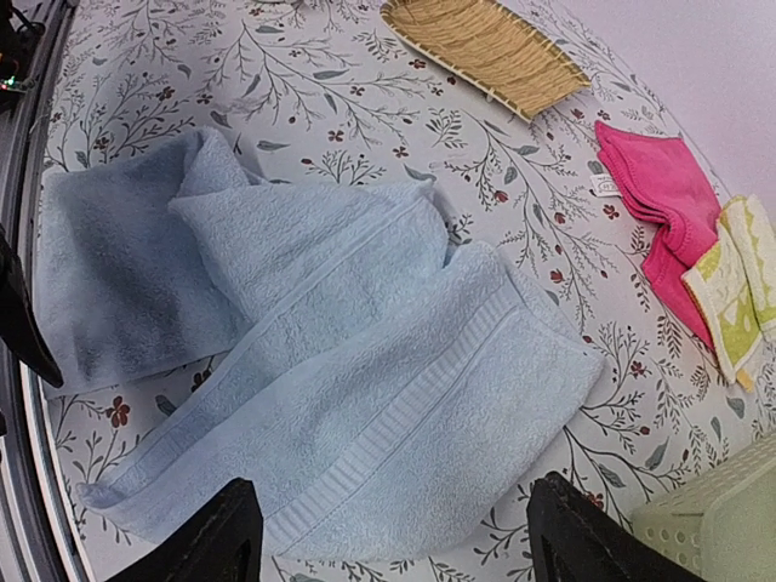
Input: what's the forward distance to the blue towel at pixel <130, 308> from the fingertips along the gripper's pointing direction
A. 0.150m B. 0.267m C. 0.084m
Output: A
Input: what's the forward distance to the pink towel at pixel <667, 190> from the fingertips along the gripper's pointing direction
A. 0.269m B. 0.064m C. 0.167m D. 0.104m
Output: A
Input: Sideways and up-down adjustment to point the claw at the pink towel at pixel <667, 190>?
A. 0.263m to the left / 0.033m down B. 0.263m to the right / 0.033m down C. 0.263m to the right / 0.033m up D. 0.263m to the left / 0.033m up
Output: C
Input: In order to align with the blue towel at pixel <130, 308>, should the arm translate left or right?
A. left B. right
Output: A
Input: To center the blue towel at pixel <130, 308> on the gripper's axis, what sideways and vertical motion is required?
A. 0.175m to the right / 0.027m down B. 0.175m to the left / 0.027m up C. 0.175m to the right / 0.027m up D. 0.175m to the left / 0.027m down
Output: D
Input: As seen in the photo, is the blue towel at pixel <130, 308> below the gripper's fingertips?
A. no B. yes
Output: A
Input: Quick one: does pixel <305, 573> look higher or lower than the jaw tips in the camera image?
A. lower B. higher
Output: A
